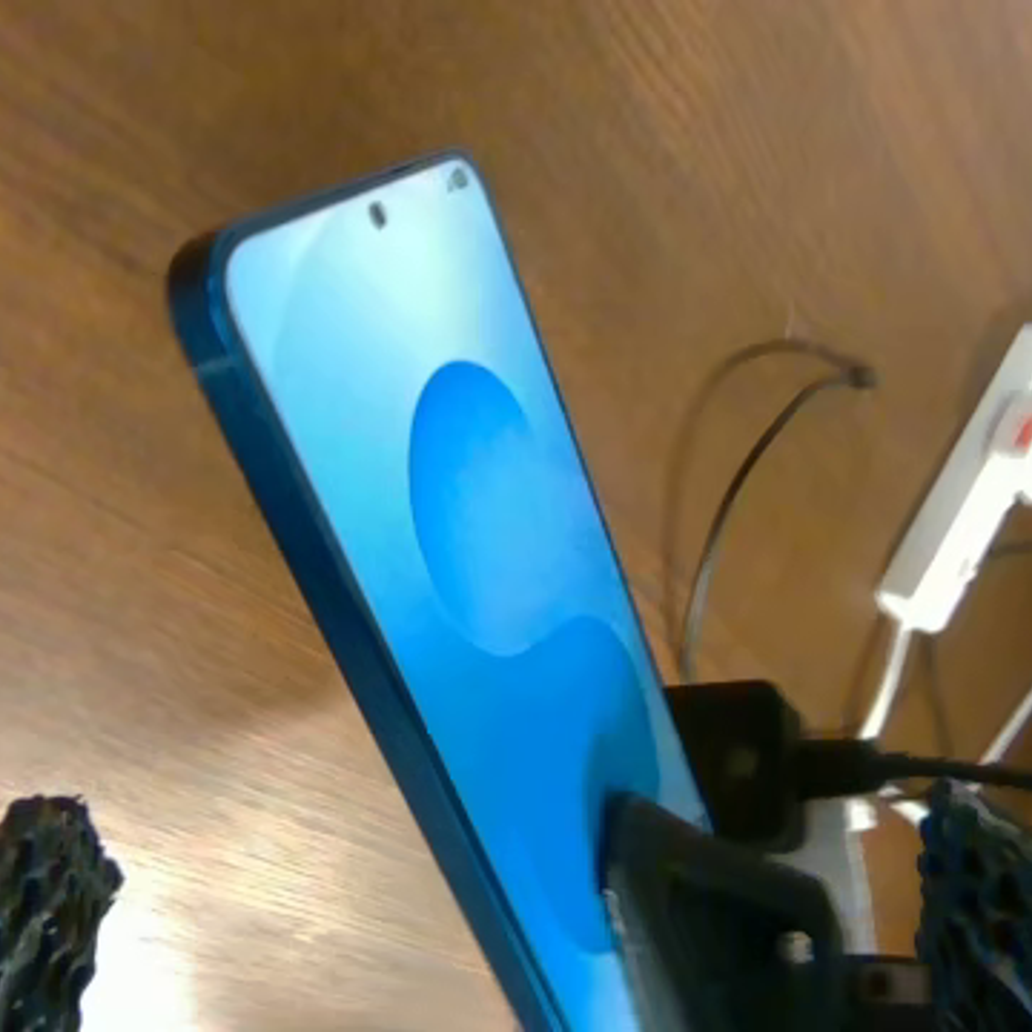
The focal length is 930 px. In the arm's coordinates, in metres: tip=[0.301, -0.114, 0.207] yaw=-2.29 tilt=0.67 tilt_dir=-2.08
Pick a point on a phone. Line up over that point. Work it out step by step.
Phone: at (356, 331)
Going straight down, the gripper lands at: (376, 730)
Gap right in the image ≈ 0.008 m (measured parallel to the ground, though from here the point appears left of the landing spot)
Gap up in the image ≈ 0.047 m
Image right, in the arm's axes = (cos(yaw), sin(yaw)) = (cos(-2.29), sin(-2.29)) = (-0.659, -0.752)
Image up, in the arm's axes = (-sin(yaw), cos(yaw)) = (0.752, -0.659)
Move = gap right × image right + gap up × image up = 0.008 × (-0.659, -0.752) + 0.047 × (0.752, -0.659) = (0.030, -0.037) m
Target = tip + move = (0.301, -0.114) + (0.030, -0.037) = (0.331, -0.151) m
Distance to move = √(0.030² + (-0.037)²) = 0.048 m
Already lined up (within 0.02 m)? 0.048 ≥ 0.02, so no
